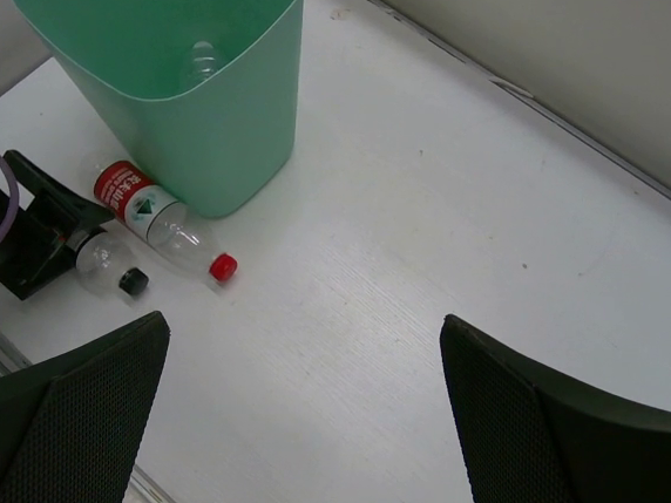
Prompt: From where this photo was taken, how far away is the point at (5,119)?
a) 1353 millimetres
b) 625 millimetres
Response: b

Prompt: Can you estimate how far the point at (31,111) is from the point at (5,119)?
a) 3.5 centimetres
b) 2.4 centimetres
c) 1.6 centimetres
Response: a

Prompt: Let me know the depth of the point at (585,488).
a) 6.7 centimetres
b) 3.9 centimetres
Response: a

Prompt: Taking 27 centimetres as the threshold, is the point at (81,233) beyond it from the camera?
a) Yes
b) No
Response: a

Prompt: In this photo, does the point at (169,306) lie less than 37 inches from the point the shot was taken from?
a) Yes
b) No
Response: a

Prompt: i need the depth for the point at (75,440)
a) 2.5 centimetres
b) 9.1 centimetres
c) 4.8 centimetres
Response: b

